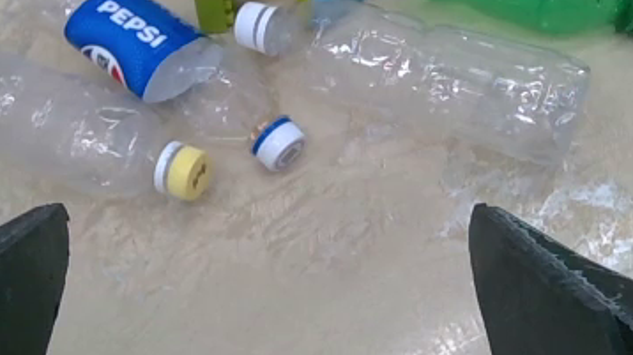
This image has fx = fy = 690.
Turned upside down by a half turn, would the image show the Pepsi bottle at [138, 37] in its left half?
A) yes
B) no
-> B
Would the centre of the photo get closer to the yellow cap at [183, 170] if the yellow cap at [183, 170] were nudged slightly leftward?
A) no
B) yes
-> A
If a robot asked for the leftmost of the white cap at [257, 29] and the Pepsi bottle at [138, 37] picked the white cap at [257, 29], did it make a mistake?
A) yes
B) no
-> A
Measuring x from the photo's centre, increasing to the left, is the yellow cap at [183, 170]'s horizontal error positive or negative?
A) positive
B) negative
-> A
